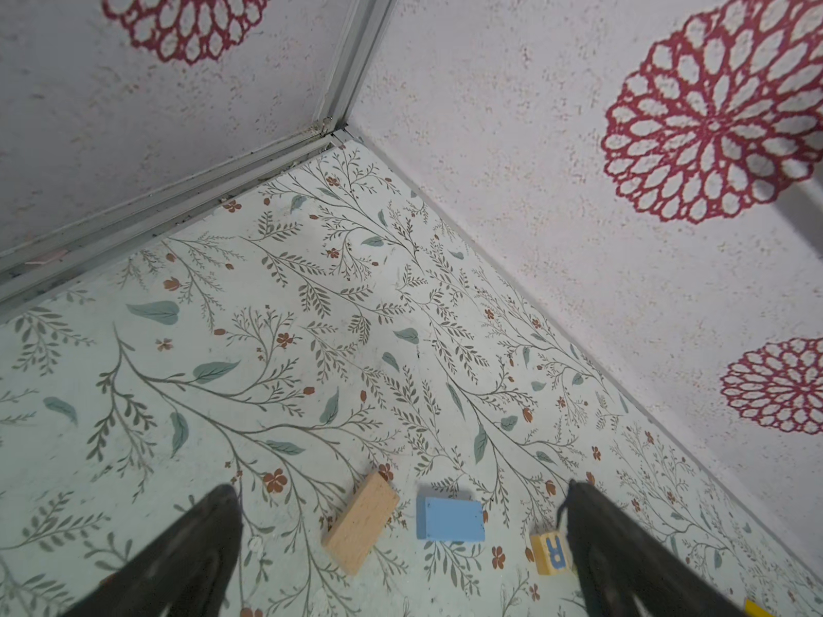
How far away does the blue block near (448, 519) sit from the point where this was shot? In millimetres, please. 290 mm
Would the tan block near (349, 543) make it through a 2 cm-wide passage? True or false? False
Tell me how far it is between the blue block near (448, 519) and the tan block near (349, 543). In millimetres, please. 88 mm
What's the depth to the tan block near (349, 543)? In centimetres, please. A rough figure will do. 25 cm
